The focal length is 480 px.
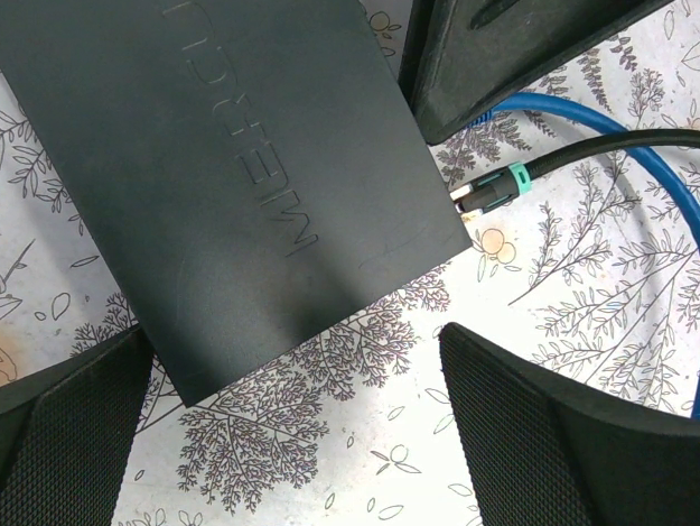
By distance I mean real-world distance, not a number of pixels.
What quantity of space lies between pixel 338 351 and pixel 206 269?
6.0 cm

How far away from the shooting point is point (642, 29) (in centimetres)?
21.5

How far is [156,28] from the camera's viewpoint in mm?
126

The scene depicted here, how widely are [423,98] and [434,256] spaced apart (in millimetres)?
48

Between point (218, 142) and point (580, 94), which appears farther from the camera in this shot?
point (580, 94)

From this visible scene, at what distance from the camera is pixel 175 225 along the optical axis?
0.416 ft

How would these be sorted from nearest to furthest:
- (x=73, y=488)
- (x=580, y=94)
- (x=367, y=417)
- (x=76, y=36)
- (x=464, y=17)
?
1. (x=73, y=488)
2. (x=76, y=36)
3. (x=464, y=17)
4. (x=367, y=417)
5. (x=580, y=94)

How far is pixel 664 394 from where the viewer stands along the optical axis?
0.707 ft

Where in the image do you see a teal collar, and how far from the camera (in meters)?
(522, 178), 0.170 meters

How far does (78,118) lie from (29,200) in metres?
0.037

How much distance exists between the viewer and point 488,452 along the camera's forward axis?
11.5cm

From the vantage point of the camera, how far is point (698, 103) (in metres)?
0.225

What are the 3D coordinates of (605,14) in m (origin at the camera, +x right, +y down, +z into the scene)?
(0.070, -0.068, 0.139)

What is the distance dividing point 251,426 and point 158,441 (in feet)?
0.098

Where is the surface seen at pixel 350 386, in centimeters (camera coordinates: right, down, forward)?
(0.0, 4.3, 16.9)

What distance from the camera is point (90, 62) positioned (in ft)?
0.395

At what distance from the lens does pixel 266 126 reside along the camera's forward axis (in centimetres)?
13.6

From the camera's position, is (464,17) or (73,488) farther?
(464,17)
